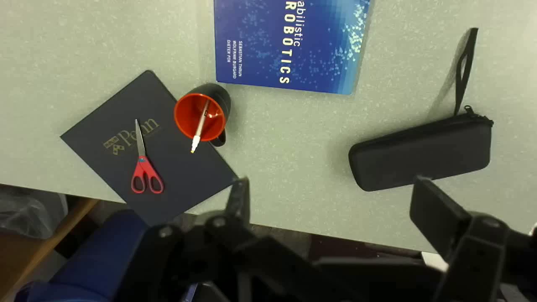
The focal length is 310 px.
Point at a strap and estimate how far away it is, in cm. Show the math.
Position in the image: (460, 90)
Opposite edges: (455, 114), (470, 28)
Size in the image = sqrt((470 - 455)^2 + (114 - 28)^2) = 87 px
Real size ≈ 14.0 cm
Distance from the camera = focal length * real size / size in the image = 310 * 14.0 / 87 = 49.9 cm
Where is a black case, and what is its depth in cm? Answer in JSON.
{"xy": [423, 152], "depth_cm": 53.6}
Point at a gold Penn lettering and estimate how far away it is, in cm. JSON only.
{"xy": [150, 124], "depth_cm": 62.7}
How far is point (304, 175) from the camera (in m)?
0.656
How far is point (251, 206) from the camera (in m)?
0.719
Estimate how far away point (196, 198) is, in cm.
70.3
